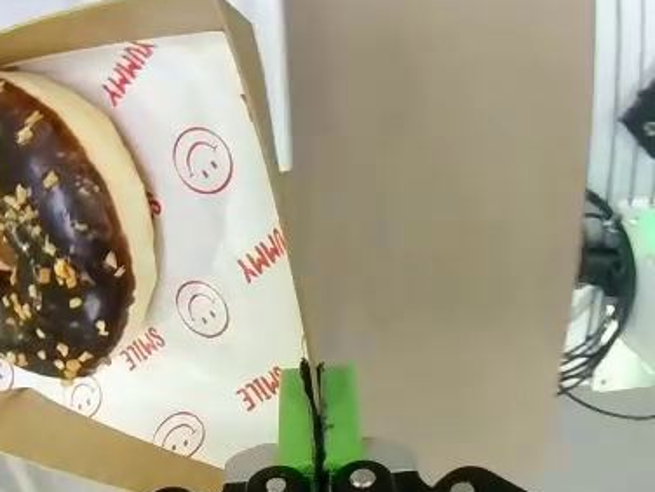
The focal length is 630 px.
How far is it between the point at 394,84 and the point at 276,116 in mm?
95

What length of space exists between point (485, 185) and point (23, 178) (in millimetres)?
415

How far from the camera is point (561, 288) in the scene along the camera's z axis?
21.21 inches

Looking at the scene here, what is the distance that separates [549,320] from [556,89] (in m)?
0.207

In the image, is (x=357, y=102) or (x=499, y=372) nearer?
(x=357, y=102)

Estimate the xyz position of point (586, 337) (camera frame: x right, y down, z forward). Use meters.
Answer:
(0.304, 0.107, 0.693)

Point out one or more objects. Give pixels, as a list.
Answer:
- box wall (256, 82)

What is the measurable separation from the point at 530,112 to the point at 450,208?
10.2cm

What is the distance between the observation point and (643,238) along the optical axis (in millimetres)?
657

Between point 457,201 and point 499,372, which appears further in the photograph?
point 499,372

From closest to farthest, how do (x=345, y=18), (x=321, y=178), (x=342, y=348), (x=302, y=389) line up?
(x=302, y=389), (x=345, y=18), (x=321, y=178), (x=342, y=348)

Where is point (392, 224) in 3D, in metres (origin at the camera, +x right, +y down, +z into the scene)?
(0.054, -0.018, 0.514)

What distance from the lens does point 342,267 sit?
20.82 inches

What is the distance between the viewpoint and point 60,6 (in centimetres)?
43.6

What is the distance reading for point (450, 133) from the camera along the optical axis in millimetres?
485

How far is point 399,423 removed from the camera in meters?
0.595

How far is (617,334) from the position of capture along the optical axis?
0.675 meters

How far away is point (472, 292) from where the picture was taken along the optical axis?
539 millimetres
